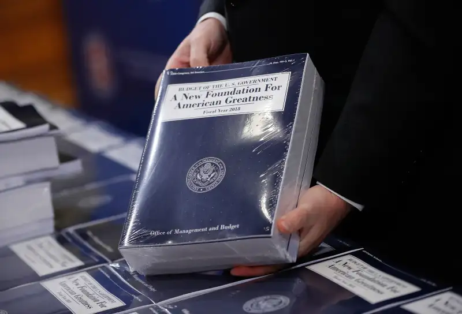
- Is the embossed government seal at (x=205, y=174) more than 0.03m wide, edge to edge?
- Yep.
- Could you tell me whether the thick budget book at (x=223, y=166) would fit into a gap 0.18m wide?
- Nope.
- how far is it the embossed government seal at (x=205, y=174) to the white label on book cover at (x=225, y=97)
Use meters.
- ~0.13m.
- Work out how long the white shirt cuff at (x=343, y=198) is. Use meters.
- ~0.08m.
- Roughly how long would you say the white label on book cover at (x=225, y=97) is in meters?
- ~0.19m.
